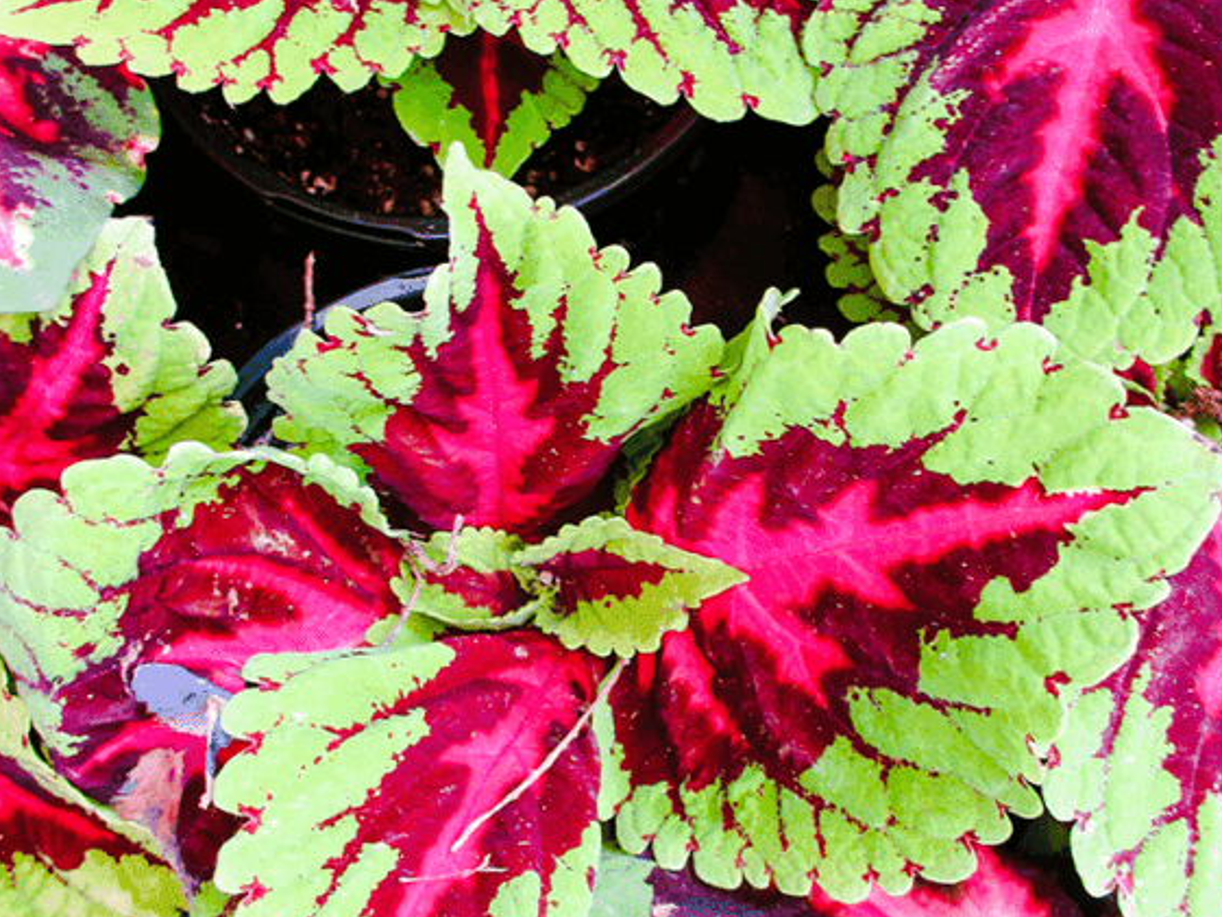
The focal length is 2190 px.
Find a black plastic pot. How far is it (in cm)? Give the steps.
Location: (382, 225)
Edge pixels: (164, 116), (654, 175)
Span in pixels = √((654 - 164)² + (175 - 116)²) = 494 px
True span ≈ 10.5 cm
Depth = focal length · true span / span in pixels = 2190 · 10.5 / 494 = 46.5 cm
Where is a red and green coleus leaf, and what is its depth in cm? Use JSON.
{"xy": [1111, 35], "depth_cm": 38.4}
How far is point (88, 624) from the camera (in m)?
0.34
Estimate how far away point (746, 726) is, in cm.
36.5
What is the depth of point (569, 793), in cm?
36.0
